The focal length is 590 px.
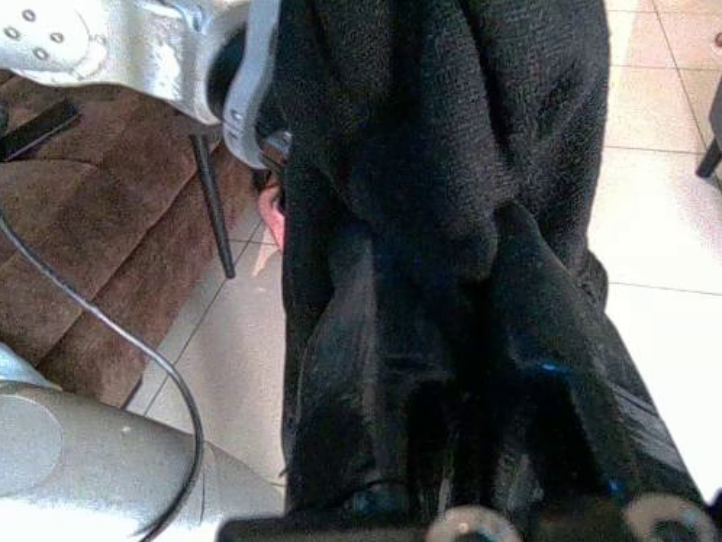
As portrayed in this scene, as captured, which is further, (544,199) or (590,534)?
(544,199)

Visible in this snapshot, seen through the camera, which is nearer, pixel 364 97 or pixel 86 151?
pixel 364 97

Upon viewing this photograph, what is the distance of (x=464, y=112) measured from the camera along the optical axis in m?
0.064

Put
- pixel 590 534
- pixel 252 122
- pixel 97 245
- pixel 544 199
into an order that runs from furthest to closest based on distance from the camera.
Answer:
pixel 97 245, pixel 252 122, pixel 544 199, pixel 590 534

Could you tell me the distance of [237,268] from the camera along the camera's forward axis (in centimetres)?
124.6

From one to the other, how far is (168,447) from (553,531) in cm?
29.4

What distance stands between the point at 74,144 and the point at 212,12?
83.6 centimetres

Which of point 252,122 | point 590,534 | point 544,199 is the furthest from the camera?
point 252,122

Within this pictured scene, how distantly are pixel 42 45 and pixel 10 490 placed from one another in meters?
0.189

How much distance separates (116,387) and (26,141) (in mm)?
419

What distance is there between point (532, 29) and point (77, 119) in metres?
1.072

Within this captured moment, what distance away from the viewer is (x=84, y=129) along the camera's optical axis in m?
0.966

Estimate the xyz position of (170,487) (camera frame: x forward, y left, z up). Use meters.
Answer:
(0.306, 0.099, -0.113)

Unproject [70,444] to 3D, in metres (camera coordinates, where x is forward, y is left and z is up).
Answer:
(0.283, 0.139, -0.083)

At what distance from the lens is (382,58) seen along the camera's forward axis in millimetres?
68

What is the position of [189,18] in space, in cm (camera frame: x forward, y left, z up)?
(21.8, 6.5, 9.6)

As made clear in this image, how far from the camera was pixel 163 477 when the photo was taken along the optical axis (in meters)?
0.305

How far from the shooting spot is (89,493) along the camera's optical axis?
0.917ft

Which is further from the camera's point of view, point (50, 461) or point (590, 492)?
point (50, 461)

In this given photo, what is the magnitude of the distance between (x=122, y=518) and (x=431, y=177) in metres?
0.284

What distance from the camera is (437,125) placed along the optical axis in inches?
2.57

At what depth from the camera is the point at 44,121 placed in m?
0.963

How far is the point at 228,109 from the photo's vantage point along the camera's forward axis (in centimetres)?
22.0
